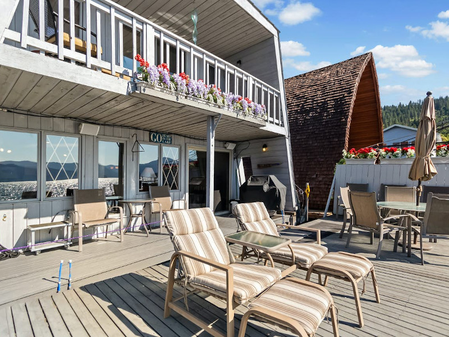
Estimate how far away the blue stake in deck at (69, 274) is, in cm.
292.0
